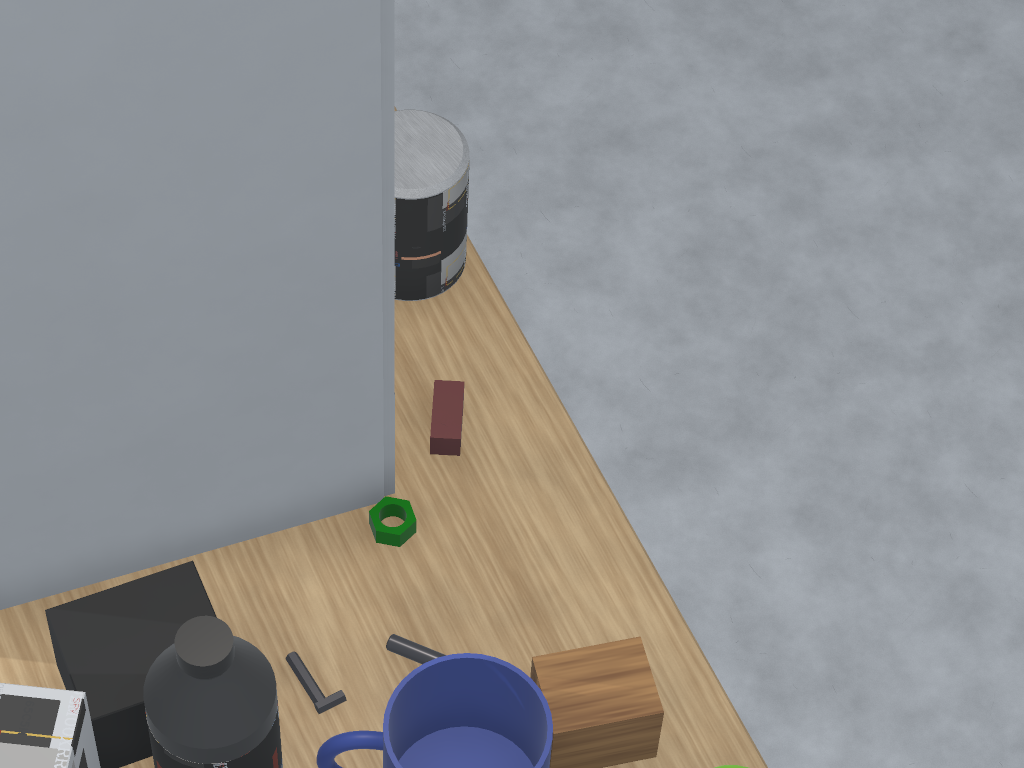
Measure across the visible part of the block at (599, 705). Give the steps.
True size ≈ 6.1 cm
Opposite edges: (552, 715), (658, 694)
Size in pixels = √((658 - 552)² + (715 - 694)²) = 108 px
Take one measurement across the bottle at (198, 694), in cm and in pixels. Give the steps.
True size ≈ 6.9 cm
Opposite edges: (144, 699), (276, 689)
Size in pixels = √((276 - 144)² + (699 - 689)²) = 132 px
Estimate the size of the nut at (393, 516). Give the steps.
True size ≈ 3.0 cm
Opposite edges: (393, 497), (393, 545)
Size in pixels = 545 - 497 = 48 px
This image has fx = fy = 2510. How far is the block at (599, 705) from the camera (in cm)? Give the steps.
Depth = focal length × true size / size in pixels = 2510 × 6.1 / 108 = 141.8 cm
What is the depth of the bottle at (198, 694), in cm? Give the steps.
Depth = focal length × true size / size in pixels = 2510 × 6.9 / 132 = 131.2 cm
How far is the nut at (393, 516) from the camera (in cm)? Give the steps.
Depth = focal length × true size / size in pixels = 2510 × 3.0 / 48 = 156.9 cm
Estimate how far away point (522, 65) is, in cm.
258.4
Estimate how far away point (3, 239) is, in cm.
123.1
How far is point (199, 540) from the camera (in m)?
1.50
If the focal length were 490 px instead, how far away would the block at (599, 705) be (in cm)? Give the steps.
Depth = focal length × true size / size in pixels = 490 × 6.1 / 108 = 27.7 cm
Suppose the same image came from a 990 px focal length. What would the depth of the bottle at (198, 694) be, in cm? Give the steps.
Depth = focal length × true size / size in pixels = 990 × 6.9 / 132 = 51.8 cm
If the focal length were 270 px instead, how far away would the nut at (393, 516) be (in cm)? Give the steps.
Depth = focal length × true size / size in pixels = 270 × 3.0 / 48 = 16.9 cm
